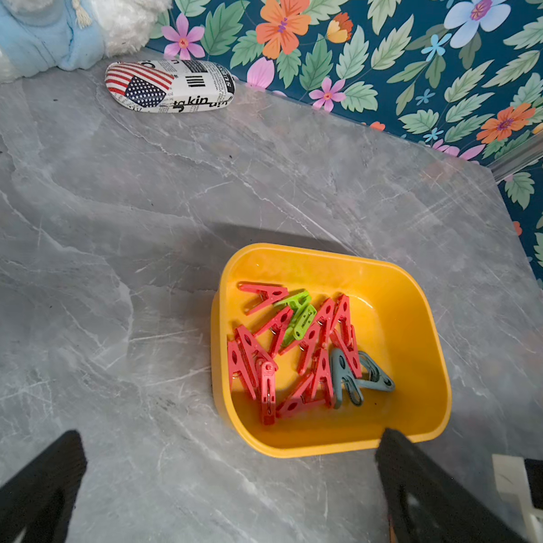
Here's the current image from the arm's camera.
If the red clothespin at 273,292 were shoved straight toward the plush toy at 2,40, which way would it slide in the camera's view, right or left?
left
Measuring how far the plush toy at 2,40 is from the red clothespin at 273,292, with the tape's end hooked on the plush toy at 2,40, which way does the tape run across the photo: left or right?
right
